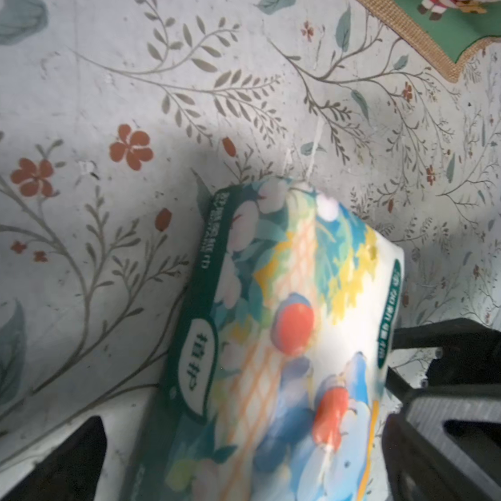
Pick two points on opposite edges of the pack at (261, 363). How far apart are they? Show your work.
True span ~ 8.9 cm
Edge pixels: (169, 346), (383, 386)
Span in the image = sqrt((383 - 169)**2 + (386 - 346)**2) = 218 px
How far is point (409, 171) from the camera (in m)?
0.259
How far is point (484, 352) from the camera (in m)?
0.164
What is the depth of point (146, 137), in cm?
12.3
